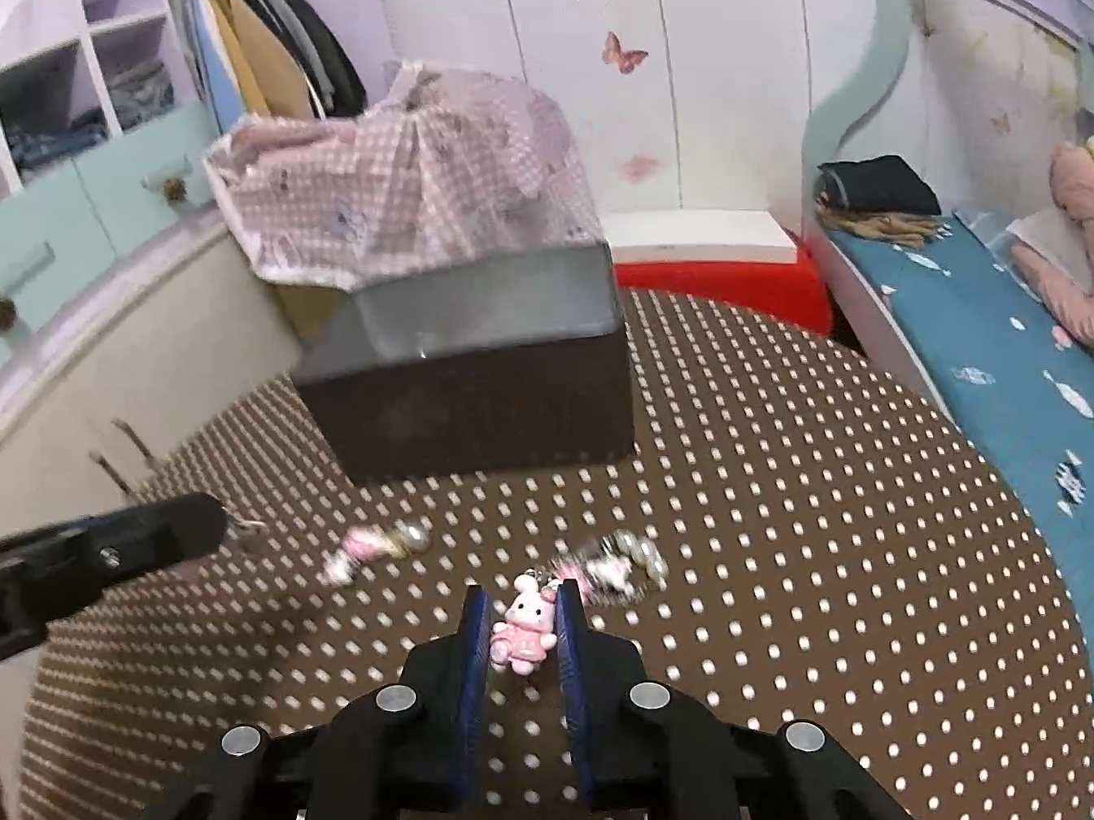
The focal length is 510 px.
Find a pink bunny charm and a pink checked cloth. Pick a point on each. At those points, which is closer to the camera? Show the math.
Pink bunny charm: at (525, 637), depth ≈ 12.9 cm
Pink checked cloth: at (466, 167), depth ≈ 73.1 cm
Compare the depths: 12.9 < 73.1
Closer: pink bunny charm
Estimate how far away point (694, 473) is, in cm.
21.1
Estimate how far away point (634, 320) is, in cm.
30.2
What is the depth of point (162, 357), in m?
0.687
